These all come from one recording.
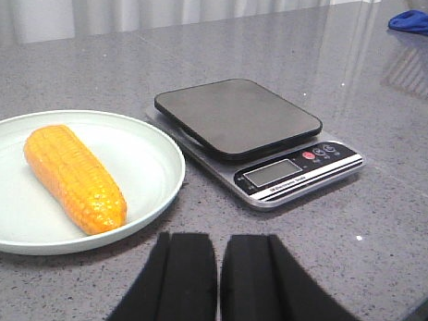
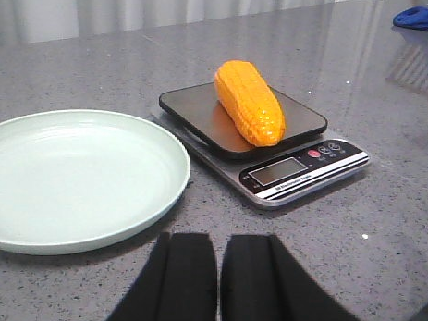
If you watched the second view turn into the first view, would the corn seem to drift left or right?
Left.
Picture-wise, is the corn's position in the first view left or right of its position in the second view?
Left.
